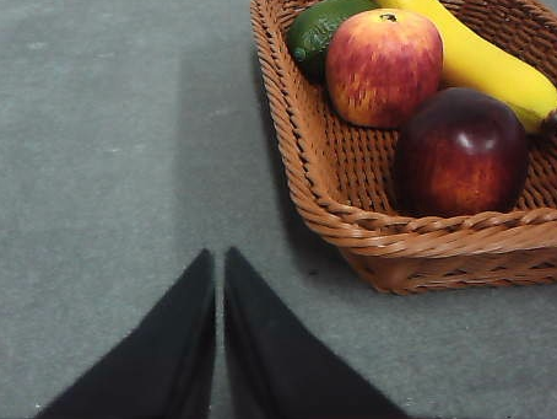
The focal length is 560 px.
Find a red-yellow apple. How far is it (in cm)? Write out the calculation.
Location: (384, 59)
Endpoints: (384, 9), (384, 127)
Apparent span = 127 - 9 = 118 px
True span ~ 7.2 cm
Depth = focal length * true span / apparent span = 560 * 7.2 / 118 = 34.2 cm
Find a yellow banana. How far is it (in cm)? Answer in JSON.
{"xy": [479, 65], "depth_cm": 34.3}
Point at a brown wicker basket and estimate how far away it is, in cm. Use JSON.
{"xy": [545, 241], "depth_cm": 20.4}
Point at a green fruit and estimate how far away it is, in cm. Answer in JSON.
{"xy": [311, 32], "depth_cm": 38.5}
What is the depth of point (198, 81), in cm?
44.6
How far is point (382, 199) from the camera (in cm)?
30.2
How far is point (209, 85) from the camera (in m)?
0.441
